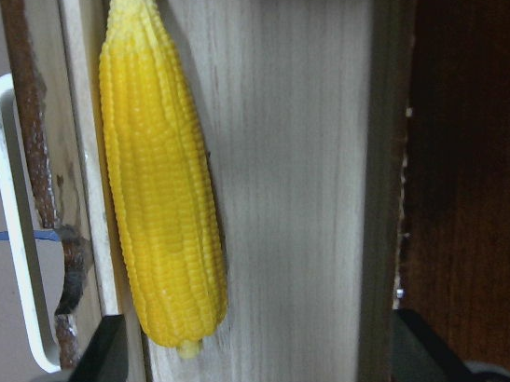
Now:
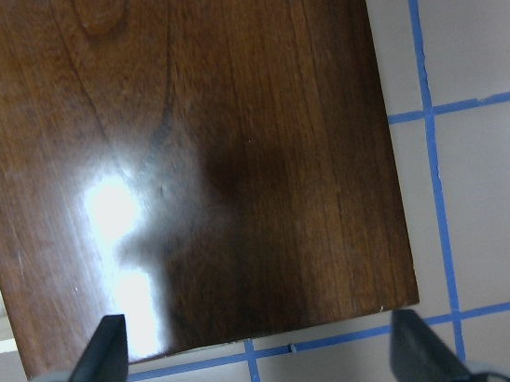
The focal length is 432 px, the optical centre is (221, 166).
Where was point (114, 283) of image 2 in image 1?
out of view
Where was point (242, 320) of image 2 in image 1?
out of view
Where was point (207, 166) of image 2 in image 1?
out of view
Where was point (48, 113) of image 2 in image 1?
out of view
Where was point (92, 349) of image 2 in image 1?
on the gripper
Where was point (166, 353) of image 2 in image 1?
out of view
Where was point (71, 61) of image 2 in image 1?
out of view
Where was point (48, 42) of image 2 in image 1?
out of view
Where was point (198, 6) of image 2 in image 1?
out of view
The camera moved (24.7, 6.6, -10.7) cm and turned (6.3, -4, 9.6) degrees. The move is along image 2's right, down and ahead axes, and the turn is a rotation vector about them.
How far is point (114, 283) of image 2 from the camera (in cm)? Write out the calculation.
Match in image 1: out of view, so can't triangulate
Depth ≈ 27.5 cm
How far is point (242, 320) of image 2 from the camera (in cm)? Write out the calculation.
Match in image 1: out of view, so can't triangulate
Depth ≈ 27.8 cm
